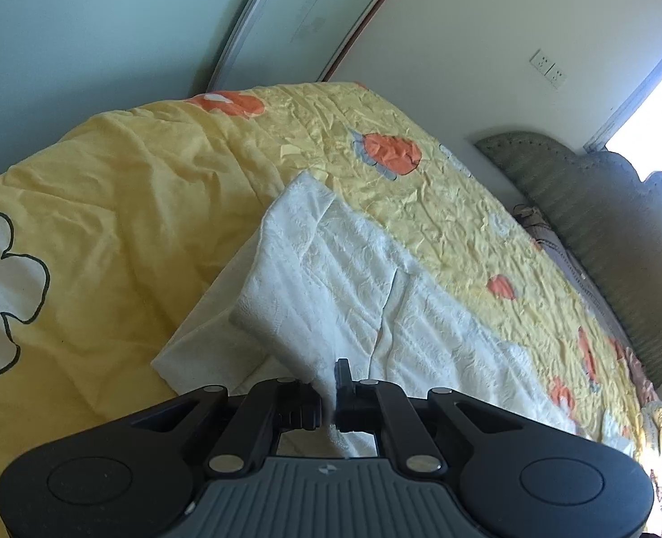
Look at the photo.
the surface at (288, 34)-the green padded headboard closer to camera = The surface at (288, 34).
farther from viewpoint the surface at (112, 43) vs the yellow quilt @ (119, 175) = The surface at (112, 43).
